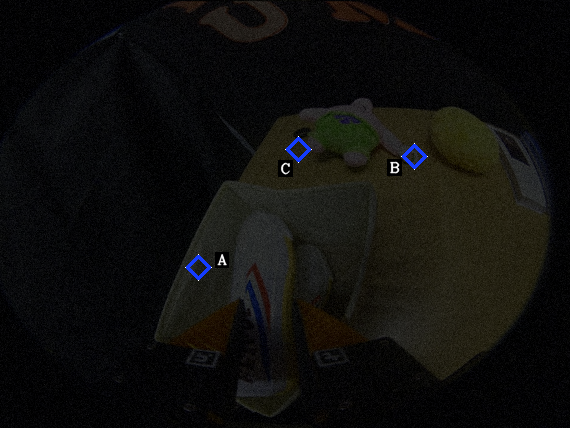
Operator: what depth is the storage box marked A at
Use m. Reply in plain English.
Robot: Approximately 0.217 metres.
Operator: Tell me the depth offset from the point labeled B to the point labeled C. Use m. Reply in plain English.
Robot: The point labeled C is 0.190 metres farther back.
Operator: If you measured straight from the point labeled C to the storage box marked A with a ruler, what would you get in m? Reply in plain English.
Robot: Roughly 0.448 metres.
